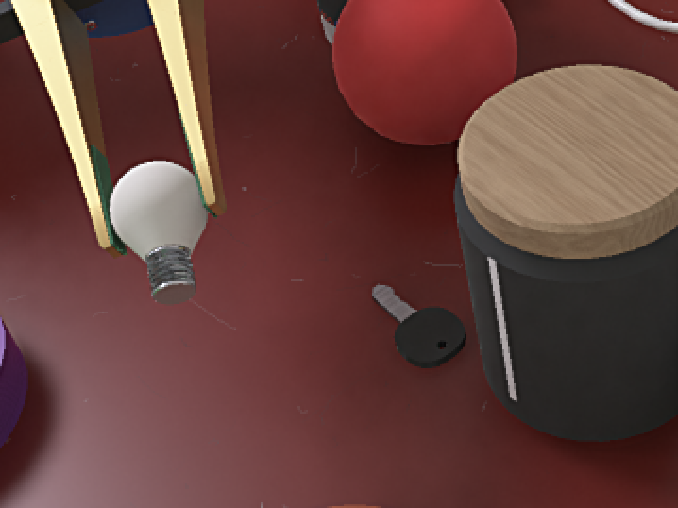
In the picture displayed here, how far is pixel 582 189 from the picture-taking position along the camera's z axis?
1.278ft

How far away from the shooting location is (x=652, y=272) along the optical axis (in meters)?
0.391

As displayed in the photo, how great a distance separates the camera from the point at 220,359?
51.9 cm

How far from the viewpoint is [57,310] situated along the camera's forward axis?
55.5 centimetres

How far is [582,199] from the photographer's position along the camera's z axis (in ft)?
1.269

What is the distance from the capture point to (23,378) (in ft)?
1.726
